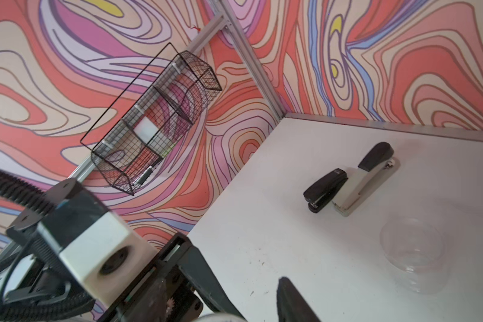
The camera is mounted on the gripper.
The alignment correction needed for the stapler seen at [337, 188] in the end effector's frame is 24.6cm right and 13.8cm down.
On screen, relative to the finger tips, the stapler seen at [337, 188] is higher.
